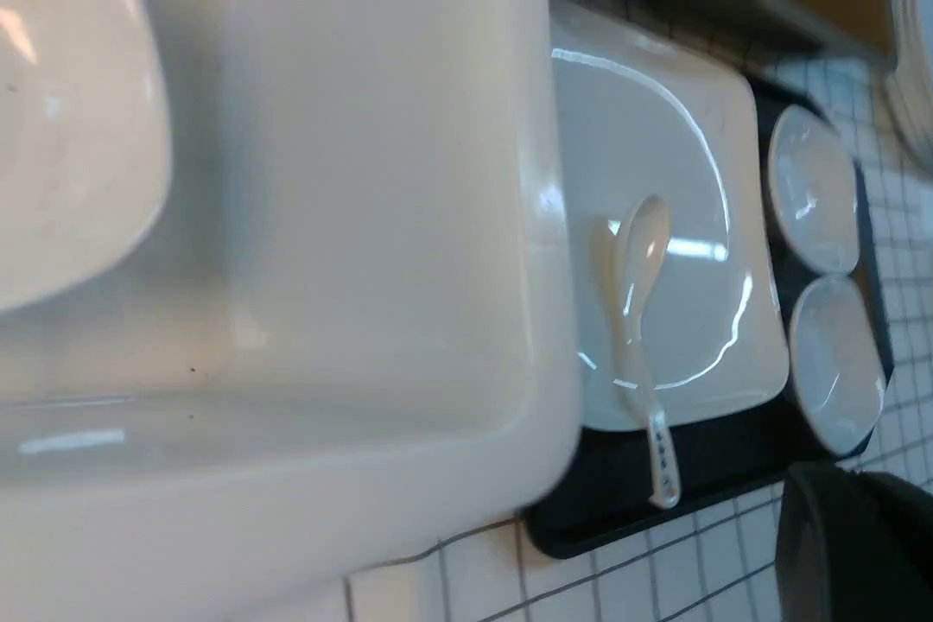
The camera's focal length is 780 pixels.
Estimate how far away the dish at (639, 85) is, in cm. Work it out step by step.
Physical span ≈ 24.0 cm
Opposite edges: (654, 37), (689, 422)
Span in the image = √((689 − 654)² + (422 − 37)²) = 387 px
Depth = focal length × physical span ÷ span in the image = 780 × 24.0 ÷ 387 = 48.4 cm
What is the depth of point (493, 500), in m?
0.20
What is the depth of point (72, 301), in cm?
25.4
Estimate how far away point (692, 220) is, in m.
0.51
